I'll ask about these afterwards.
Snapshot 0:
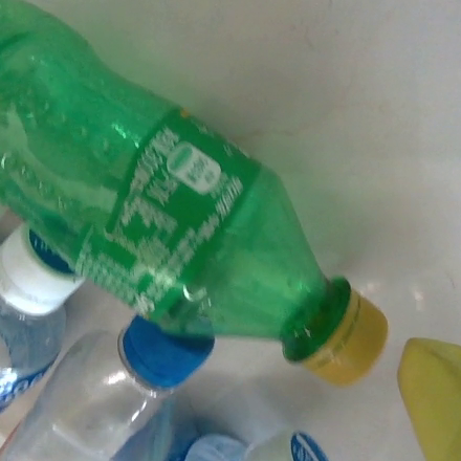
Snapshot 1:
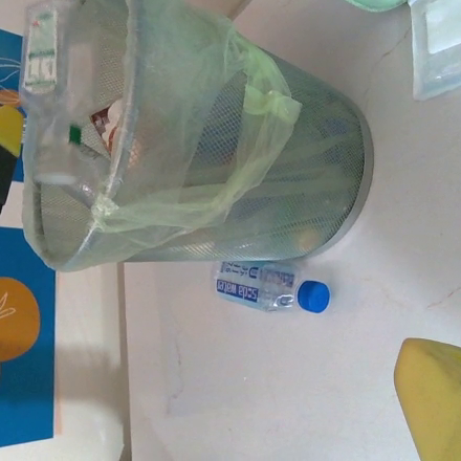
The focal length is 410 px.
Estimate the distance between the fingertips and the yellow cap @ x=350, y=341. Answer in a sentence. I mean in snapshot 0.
That's about 0.053 m.
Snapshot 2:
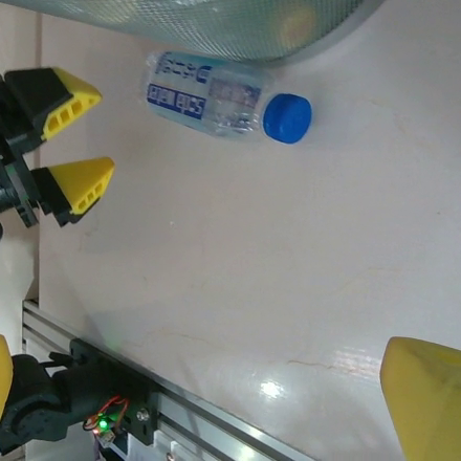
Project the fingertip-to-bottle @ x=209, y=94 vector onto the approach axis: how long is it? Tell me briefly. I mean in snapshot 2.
0.238 m more.
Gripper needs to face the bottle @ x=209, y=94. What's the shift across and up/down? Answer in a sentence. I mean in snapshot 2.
Shift it 0.010 m to the right and 0.012 m up.
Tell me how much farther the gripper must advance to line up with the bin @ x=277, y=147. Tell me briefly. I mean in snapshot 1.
Roughly 0.244 m ahead of the tips.
